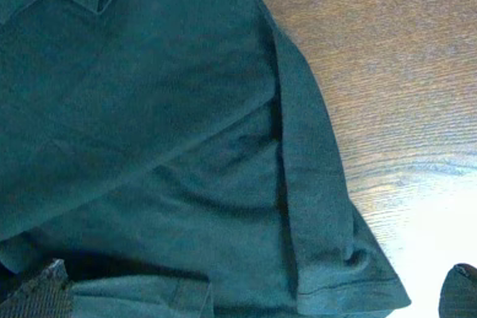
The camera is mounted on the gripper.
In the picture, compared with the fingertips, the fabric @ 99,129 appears higher.
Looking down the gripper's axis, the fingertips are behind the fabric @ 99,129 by 22.3 cm.
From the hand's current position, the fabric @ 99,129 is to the left.
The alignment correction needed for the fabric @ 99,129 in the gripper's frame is 12.7 cm left and 5.8 cm down.
